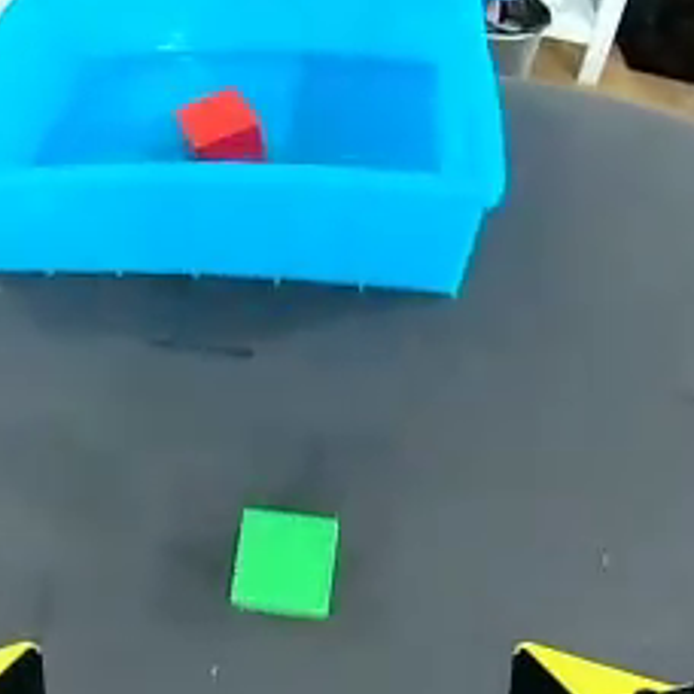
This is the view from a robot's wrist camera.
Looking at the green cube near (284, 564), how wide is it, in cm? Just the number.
2.9
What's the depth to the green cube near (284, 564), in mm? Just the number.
189
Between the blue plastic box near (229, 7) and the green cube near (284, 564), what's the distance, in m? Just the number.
0.276
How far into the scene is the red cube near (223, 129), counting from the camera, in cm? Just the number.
24.8
